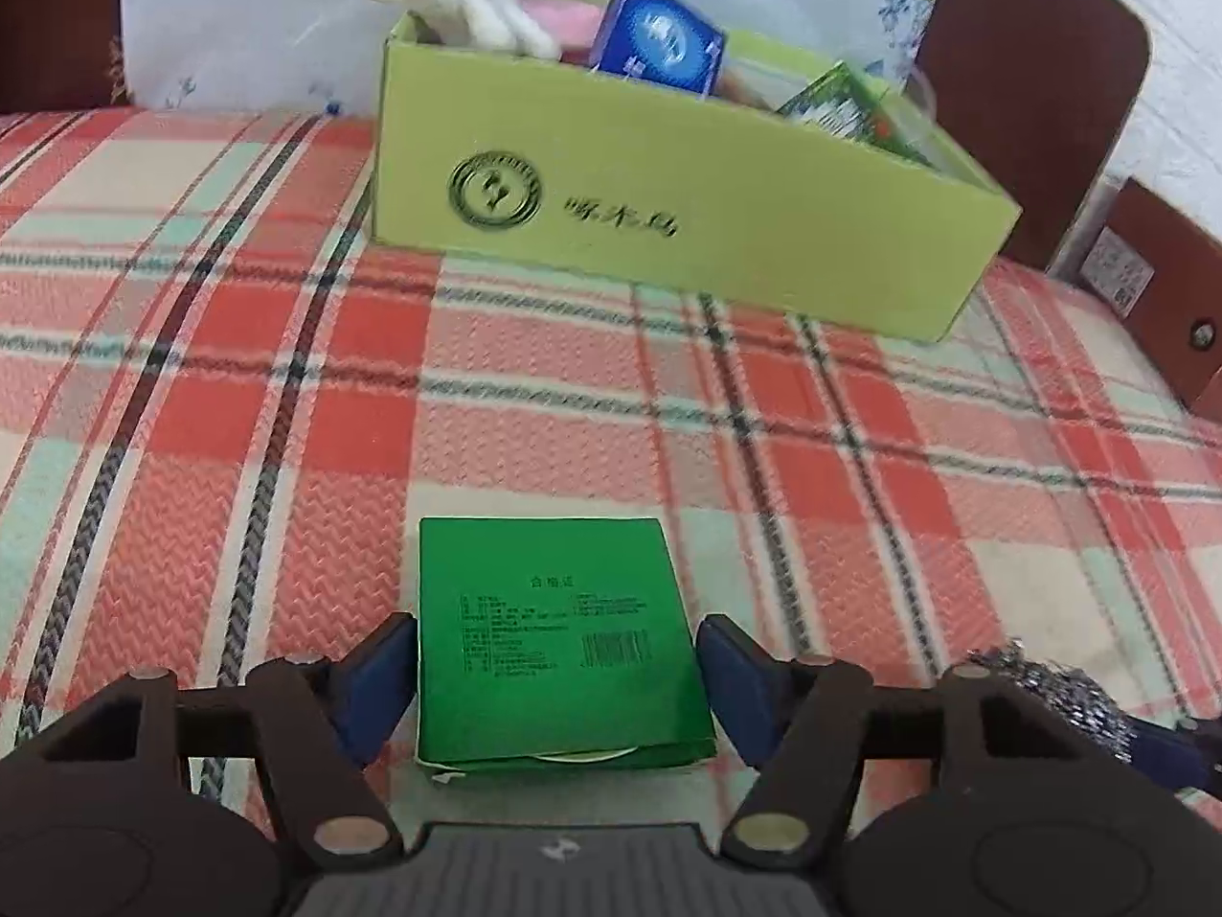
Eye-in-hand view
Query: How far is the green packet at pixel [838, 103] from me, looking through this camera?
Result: 26.8 cm
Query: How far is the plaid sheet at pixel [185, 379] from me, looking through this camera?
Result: 21.1 cm
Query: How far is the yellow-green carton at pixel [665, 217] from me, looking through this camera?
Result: 27.1 cm
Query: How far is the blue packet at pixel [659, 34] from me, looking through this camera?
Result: 27.0 cm
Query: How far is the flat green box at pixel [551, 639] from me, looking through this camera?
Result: 14.1 cm
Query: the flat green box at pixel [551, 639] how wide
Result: 5.6 cm
